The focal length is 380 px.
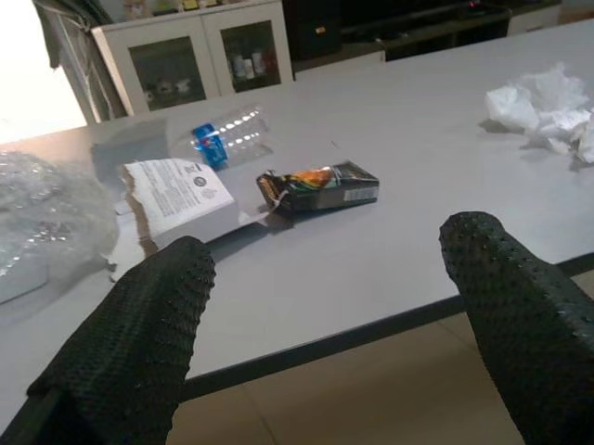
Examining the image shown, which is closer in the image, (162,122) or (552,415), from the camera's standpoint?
(552,415)

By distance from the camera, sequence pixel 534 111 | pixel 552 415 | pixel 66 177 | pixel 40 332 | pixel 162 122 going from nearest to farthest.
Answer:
pixel 552 415 < pixel 40 332 < pixel 66 177 < pixel 534 111 < pixel 162 122

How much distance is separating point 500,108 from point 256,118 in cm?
27.1

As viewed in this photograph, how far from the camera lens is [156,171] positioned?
252mm

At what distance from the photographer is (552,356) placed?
60 mm

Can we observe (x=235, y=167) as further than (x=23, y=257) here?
Yes

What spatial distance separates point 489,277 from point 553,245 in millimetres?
209

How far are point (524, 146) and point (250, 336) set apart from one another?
13.05 inches

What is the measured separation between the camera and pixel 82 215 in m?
0.289

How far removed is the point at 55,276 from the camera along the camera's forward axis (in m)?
0.272

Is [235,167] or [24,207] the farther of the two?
[235,167]

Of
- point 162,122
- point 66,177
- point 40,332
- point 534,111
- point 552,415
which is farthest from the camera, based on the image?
point 162,122

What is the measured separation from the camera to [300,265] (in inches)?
10.35

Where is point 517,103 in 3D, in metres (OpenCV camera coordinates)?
(0.239, -0.132, 0.406)

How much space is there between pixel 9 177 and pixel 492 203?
0.378 metres

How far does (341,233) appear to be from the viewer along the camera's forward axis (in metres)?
0.291

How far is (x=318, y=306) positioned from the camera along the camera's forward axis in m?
0.227

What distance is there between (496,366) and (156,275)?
70mm

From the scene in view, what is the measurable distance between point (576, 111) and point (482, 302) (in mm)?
363

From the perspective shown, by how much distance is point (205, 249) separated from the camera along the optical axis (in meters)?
0.098

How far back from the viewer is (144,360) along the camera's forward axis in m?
0.062

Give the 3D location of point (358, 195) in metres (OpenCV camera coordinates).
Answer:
(0.049, -0.023, 0.312)

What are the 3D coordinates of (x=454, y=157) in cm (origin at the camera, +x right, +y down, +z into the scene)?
(15.5, -6.6, 37.3)
